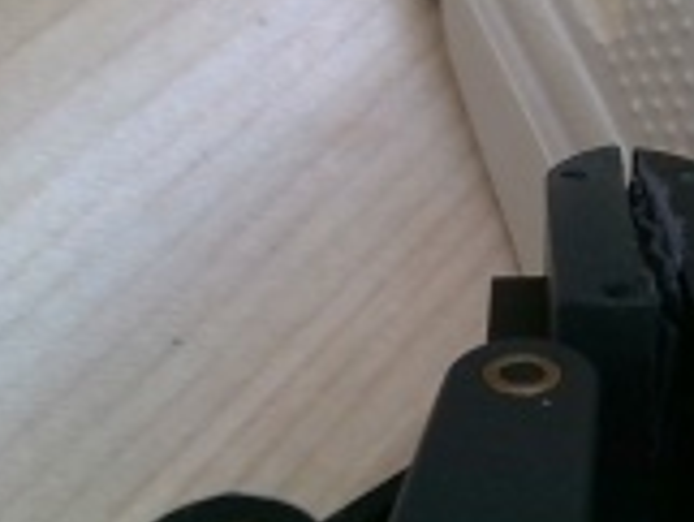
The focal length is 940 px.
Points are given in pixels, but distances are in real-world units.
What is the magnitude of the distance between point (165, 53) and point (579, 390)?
9.5cm

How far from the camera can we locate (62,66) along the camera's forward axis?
0.14 metres

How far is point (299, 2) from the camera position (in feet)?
0.49

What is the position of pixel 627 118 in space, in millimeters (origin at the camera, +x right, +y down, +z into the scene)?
(34, -17, 108)

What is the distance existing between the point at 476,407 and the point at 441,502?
1.1cm

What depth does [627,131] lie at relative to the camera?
0.11 m

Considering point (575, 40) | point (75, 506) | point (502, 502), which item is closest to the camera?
point (502, 502)

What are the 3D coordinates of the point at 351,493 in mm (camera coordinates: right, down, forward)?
(1, 33, 136)

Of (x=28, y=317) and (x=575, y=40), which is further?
(x=28, y=317)

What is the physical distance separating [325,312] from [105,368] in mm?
30

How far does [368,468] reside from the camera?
137 mm

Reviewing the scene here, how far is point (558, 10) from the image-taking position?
113 millimetres

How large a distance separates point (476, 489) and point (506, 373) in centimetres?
1.4

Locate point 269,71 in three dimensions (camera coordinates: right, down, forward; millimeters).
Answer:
(-11, -29, 146)

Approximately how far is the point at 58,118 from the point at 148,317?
31 mm

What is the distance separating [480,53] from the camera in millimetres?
129

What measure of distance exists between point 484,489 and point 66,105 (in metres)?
0.10

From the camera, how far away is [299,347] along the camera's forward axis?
5.48 inches

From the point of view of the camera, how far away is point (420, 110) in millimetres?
147

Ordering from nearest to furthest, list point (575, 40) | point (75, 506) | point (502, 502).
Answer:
point (502, 502) < point (575, 40) < point (75, 506)

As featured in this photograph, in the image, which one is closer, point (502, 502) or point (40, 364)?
point (502, 502)

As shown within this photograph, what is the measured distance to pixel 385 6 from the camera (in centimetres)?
15.0

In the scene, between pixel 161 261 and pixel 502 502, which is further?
pixel 161 261
